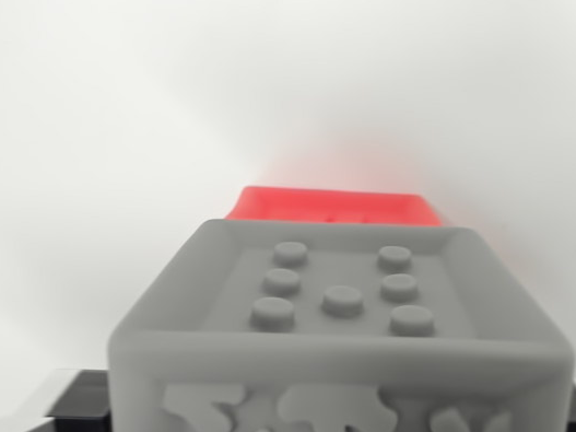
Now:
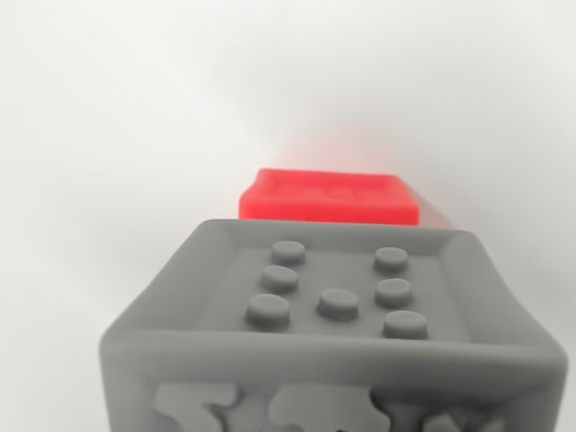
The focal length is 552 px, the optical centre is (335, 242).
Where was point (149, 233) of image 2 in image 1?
[104, 266]
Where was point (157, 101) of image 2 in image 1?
[112, 99]
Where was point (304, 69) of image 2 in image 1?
[301, 58]
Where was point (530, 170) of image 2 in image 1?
out of view
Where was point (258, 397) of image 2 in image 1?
moved
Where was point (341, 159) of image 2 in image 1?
[348, 174]
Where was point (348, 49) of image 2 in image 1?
[358, 32]
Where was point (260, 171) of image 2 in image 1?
[245, 189]
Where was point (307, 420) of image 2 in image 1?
moved
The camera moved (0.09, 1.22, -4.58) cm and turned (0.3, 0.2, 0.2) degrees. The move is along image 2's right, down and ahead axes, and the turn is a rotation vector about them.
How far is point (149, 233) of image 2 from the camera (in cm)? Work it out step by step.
In image 1: (104, 266)
Lens distortion: small
With the camera's turn undone = (104, 266) rotated by (-0.3, -0.2, -0.2) degrees = (102, 270)
Shift in x = 102 - 149 = -47 px
Pixels from centre = 102 - 335 = -233 px
Depth = (focal length * move right - pixels from centre * move ahead) / shift = (552 * 0.09 - (-233) * (-4.58)) / (-47) = (49.68 - 1067.14) / (-47) = -1017.46 / (-47) = 21.6 cm
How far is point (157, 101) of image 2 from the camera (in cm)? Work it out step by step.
In image 1: (112, 99)
Lens distortion: small
With the camera's turn undone = (112, 99) rotated by (-0.3, -0.2, -0.2) degrees = (110, 103)
Shift in x = 110 - 157 = -47 px
Pixels from centre = 110 - 335 = -225 px
Depth = (focal length * move right - pixels from centre * move ahead) / shift = (552 * 0.09 - (-225) * (-4.58)) / (-47) = (49.68 - 1030.5) / (-47) = -980.82 / (-47) = 20.9 cm
